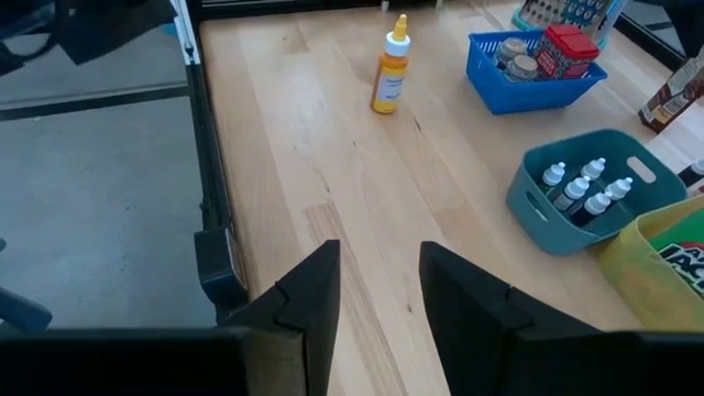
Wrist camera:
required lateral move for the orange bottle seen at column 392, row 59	Right
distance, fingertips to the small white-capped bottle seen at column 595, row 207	13.4 inches
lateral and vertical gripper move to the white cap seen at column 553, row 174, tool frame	Right by 7.9 inches; down by 2.1 inches
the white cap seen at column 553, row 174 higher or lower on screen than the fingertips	Higher
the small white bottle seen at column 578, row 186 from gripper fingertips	13.2 inches
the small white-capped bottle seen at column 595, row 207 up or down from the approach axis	Down
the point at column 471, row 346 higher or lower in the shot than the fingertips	Lower
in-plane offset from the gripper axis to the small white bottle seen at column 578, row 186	Right by 8.7 inches; down by 2.4 inches
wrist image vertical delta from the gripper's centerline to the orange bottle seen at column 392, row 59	Up by 2.3 inches
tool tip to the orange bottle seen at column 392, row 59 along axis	12.9 inches
